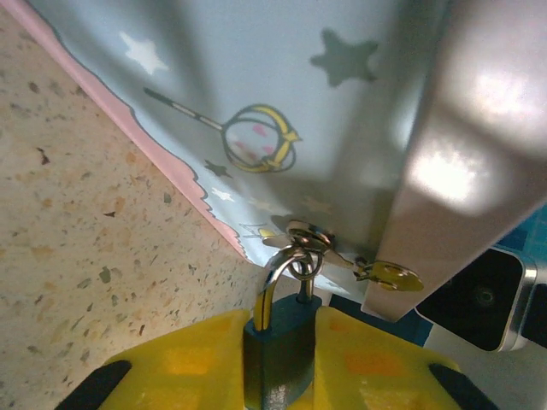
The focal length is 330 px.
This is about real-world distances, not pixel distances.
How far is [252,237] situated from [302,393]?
54 millimetres

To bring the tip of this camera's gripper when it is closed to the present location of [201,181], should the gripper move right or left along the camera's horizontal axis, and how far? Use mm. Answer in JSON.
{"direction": "left", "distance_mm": 21}

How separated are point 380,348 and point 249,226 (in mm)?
57

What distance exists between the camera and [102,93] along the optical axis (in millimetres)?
64

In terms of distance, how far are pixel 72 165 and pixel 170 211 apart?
0.119 feet

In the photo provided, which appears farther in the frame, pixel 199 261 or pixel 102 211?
pixel 199 261

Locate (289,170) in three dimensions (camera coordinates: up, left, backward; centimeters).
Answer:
(0.7, -0.3, -6.6)

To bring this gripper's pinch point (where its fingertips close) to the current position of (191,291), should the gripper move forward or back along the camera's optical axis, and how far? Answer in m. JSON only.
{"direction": "forward", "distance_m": 0.031}

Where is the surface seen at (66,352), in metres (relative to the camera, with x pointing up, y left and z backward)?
(-0.035, 0.049, -0.077)

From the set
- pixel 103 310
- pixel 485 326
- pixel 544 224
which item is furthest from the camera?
pixel 544 224

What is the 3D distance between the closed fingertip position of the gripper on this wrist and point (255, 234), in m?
0.035

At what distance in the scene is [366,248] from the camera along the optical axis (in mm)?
82

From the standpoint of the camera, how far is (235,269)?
0.518 feet

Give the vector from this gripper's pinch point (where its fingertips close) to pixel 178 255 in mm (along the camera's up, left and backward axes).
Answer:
(17, 33, -17)

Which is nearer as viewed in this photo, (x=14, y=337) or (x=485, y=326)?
(x=14, y=337)

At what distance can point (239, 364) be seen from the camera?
64mm

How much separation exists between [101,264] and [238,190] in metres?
0.038

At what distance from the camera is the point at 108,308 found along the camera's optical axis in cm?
8.6

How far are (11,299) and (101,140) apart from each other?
3.5 cm

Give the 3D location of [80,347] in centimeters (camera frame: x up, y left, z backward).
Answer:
(-3.5, 4.7, -8.1)

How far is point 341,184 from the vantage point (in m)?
0.062

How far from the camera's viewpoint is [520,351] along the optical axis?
137mm

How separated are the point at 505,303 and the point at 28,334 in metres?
0.158

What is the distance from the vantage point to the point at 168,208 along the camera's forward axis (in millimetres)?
98

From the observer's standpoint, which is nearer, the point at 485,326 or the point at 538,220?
the point at 485,326

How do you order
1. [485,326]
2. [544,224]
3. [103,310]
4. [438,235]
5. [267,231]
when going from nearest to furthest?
[438,235] → [103,310] → [267,231] → [485,326] → [544,224]

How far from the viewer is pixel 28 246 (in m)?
0.062
